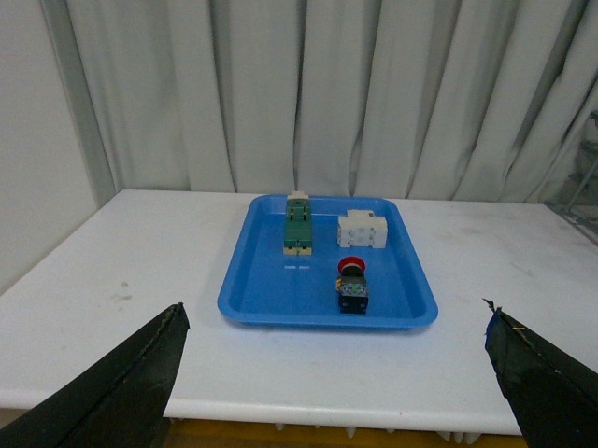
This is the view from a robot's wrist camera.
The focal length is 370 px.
distance from camera to the button @ (x=353, y=285): 0.466 m
the button @ (x=353, y=285) side relative to gripper (left/right): right
